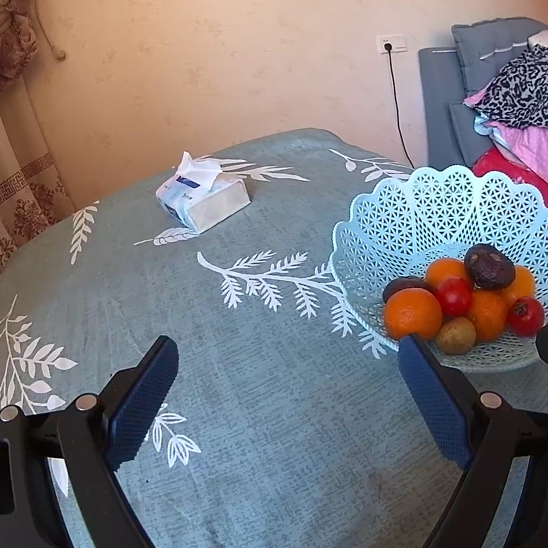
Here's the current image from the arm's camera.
Q1. The tissue pack vs the dark wrinkled fruit located at (492, 272): which is smaller in real life?
Options: the tissue pack | the dark wrinkled fruit
A1. the dark wrinkled fruit

Q2. Where the tissue pack is the reference, is the dark wrinkled fruit located at (492, 272) right or left of it in the photo?
Options: left | right
A2. right

Q3. Going by the photo, to move the tissue pack to where the pale blue lattice basket located at (434, 215) is, would you go right or left?
Options: left | right
A3. right

Q4. If the dark wrinkled fruit located at (492, 272) is the reference, is the pale blue lattice basket located at (434, 215) closer to the camera or farther away?
Options: closer | farther
A4. farther

Q5. Would carrying the tissue pack to the dark wrinkled fruit located at (492, 272) move it farther from the camera or closer to the camera?
Options: farther | closer
A5. closer

